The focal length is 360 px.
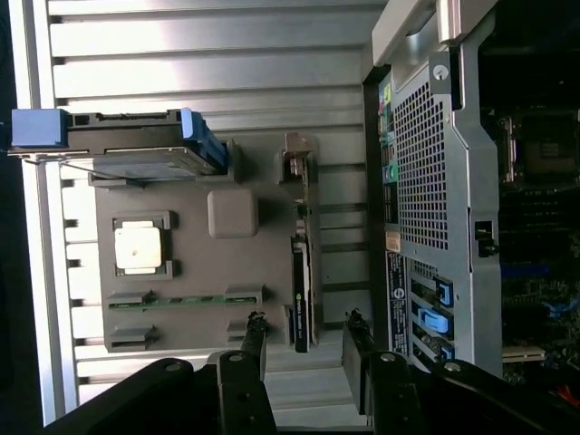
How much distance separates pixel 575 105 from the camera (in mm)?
342

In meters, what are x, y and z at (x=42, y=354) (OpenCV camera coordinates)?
(-0.249, 0.134, 0.356)

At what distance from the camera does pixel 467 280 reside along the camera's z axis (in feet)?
0.647

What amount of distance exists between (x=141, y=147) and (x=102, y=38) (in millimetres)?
228

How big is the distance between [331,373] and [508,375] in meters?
0.173

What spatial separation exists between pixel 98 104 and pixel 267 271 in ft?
0.773

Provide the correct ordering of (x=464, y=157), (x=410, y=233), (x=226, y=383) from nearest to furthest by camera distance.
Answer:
(x=226, y=383)
(x=464, y=157)
(x=410, y=233)

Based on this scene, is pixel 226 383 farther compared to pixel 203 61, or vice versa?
pixel 203 61

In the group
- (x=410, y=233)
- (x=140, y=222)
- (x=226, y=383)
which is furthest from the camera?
(x=140, y=222)

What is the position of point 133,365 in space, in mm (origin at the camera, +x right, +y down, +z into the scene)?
(-157, 146, 358)

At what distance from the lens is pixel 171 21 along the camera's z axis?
34.8cm

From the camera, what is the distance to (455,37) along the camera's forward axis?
195mm

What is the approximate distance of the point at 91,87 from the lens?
0.349 meters

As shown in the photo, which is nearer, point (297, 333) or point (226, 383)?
point (226, 383)

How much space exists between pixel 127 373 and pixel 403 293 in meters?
0.288

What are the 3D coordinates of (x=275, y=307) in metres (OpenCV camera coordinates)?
(-0.014, 0.085, 0.355)

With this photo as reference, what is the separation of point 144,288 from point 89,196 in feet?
0.353

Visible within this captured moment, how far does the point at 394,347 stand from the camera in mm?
349

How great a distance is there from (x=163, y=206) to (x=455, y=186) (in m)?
0.260

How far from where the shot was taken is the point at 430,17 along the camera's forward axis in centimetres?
23.7

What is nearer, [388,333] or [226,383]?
[226,383]

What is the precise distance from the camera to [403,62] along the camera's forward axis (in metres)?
0.288

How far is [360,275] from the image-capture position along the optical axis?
14.24 inches
